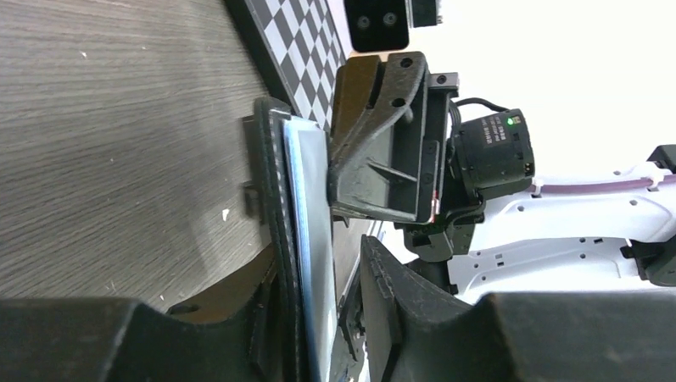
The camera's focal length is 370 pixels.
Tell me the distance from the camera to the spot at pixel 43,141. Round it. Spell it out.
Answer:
fifteen centimetres
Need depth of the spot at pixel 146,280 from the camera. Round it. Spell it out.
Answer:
nineteen centimetres
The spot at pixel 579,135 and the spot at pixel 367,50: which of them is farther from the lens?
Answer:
the spot at pixel 579,135
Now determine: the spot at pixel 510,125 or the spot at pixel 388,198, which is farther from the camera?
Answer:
the spot at pixel 510,125
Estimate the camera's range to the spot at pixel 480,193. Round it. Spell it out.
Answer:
thirty-two centimetres
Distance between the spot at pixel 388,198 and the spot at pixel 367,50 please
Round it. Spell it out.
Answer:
twelve centimetres
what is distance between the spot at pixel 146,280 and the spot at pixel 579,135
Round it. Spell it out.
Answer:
seventy-seven centimetres
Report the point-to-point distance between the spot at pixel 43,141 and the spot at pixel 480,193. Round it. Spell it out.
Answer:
thirty centimetres
